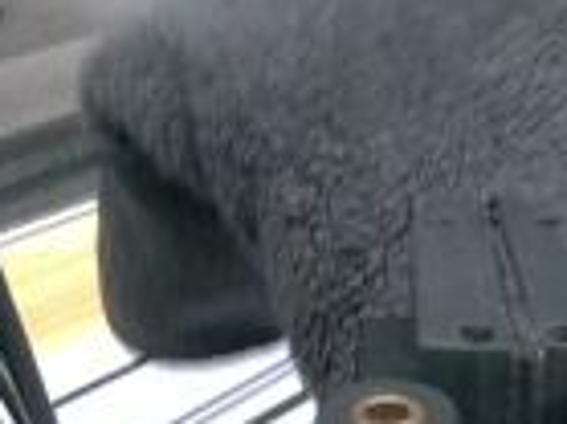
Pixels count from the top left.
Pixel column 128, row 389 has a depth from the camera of 0.410 m.
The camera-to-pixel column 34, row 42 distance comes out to 1.693 m.
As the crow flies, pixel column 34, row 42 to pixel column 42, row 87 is 0.143 m.
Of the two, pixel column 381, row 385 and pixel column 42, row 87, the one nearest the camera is pixel column 381, row 385.
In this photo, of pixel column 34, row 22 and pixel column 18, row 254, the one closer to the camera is pixel column 18, row 254.
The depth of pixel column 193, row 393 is 0.408 m.
